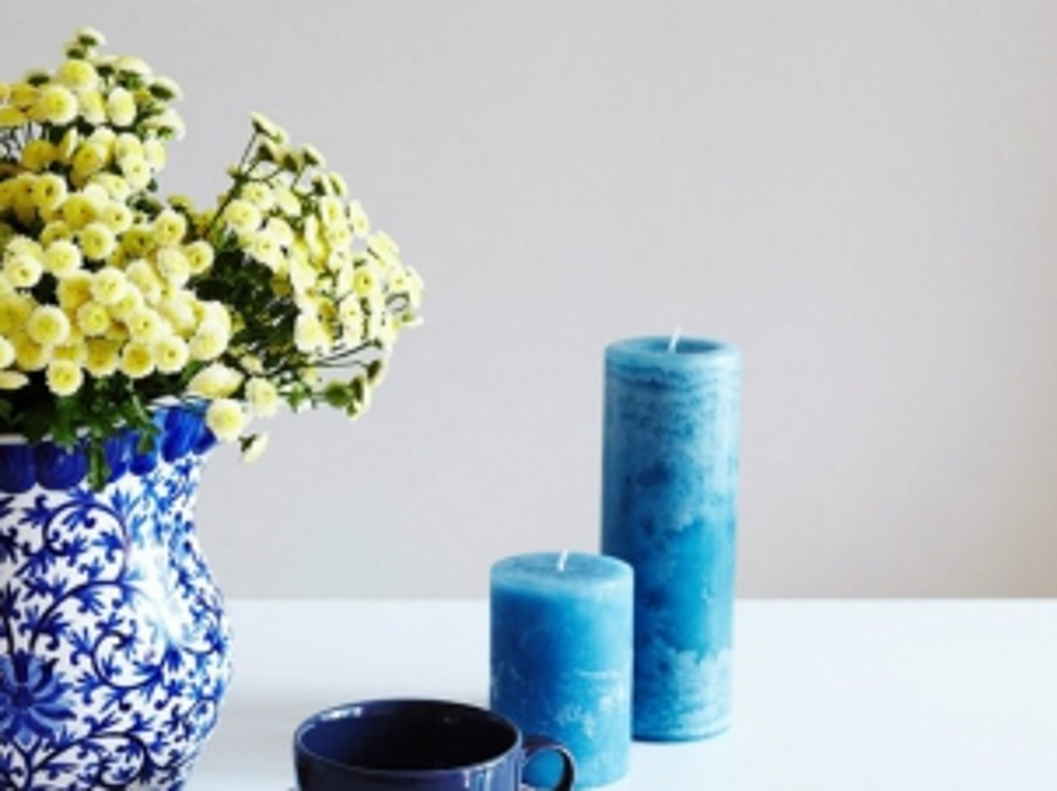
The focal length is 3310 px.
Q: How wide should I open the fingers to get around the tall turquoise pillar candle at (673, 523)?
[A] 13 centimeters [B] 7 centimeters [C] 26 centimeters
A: B
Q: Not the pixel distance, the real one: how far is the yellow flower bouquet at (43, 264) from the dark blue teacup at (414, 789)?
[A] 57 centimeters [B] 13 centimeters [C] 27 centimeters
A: C
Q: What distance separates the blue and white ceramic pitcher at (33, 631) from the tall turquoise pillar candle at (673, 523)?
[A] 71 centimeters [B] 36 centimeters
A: B
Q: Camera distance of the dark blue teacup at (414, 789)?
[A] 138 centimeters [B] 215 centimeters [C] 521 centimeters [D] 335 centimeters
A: A
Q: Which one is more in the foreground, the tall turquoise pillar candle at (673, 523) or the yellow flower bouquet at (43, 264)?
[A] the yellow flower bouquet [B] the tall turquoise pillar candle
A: A
